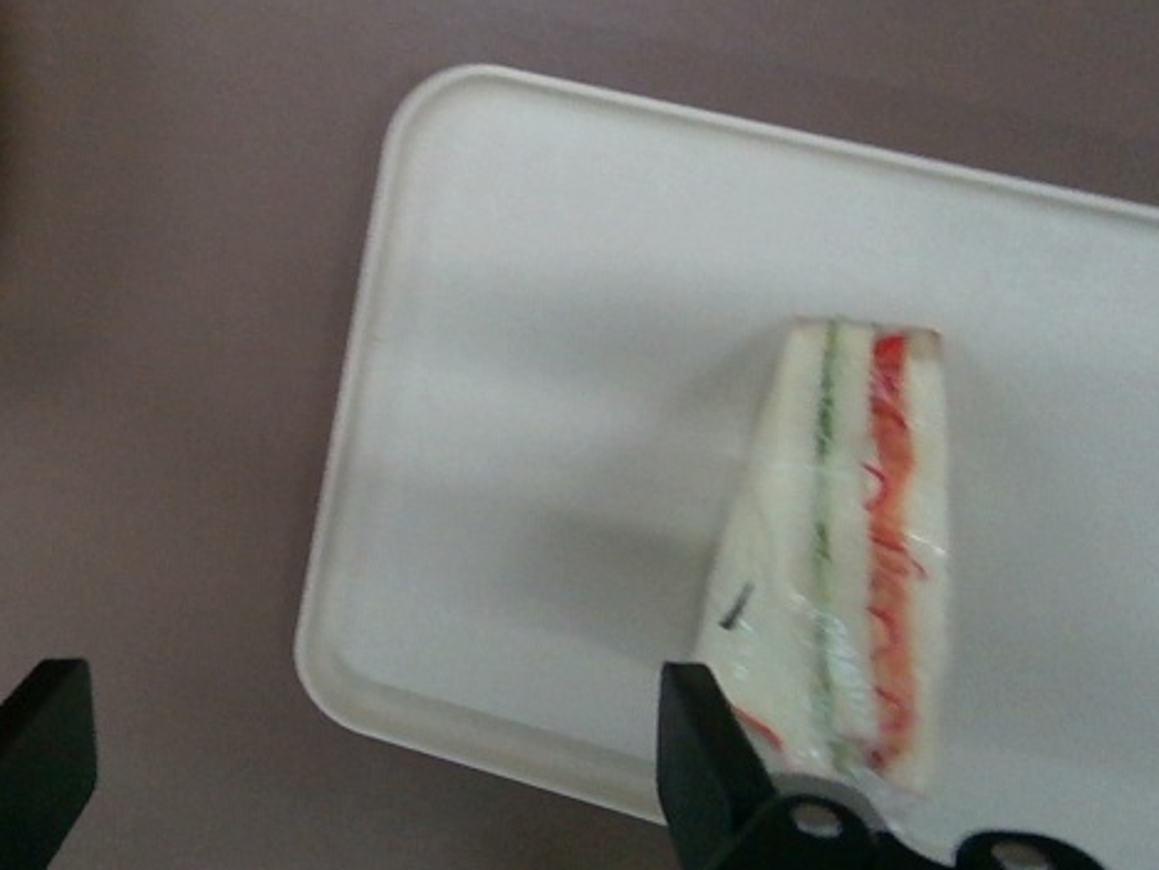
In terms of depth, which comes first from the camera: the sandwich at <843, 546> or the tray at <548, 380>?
Going with the sandwich.

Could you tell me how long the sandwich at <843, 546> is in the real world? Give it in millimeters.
I'd put the sandwich at <843, 546> at 138 mm.

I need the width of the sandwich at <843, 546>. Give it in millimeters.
Just about 69 mm.

